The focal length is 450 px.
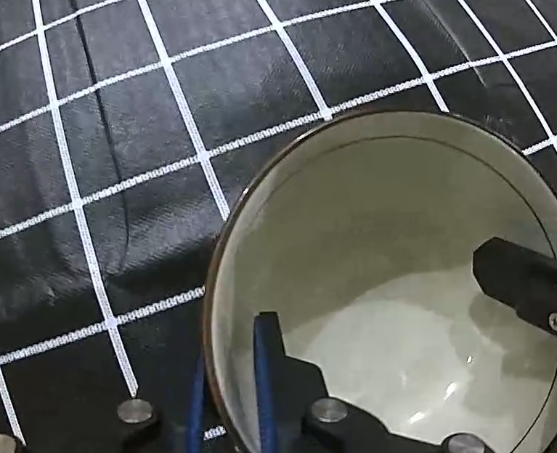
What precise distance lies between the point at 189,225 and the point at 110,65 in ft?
0.258

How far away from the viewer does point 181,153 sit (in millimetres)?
160

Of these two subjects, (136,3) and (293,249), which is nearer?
(293,249)

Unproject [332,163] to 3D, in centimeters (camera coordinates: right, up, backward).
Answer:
(1.4, 1.6, -11.4)

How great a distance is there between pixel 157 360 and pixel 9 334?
2.23 inches

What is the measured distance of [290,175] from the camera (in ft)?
0.349

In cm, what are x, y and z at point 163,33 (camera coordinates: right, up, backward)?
(-4.8, 8.2, -17.4)

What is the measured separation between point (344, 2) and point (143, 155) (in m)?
0.115

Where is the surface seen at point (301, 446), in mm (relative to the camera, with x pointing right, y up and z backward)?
(5, -39, -73)

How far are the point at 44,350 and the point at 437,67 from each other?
195 mm

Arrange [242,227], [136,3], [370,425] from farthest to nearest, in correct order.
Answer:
[136,3] > [242,227] > [370,425]

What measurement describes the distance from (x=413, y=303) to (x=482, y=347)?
0.028 meters

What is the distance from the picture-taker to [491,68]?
183 mm

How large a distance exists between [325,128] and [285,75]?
0.077m

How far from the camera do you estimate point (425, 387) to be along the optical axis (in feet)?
0.433

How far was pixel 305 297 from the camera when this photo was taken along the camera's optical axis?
13.1 centimetres

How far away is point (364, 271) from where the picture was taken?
0.136 metres

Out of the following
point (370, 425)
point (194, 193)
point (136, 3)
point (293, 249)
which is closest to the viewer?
point (370, 425)

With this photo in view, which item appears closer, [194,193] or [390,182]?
[390,182]

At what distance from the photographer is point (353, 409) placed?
7.9cm

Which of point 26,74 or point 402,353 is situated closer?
point 402,353

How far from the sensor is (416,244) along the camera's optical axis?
0.447 ft

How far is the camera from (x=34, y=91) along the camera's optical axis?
0.532ft
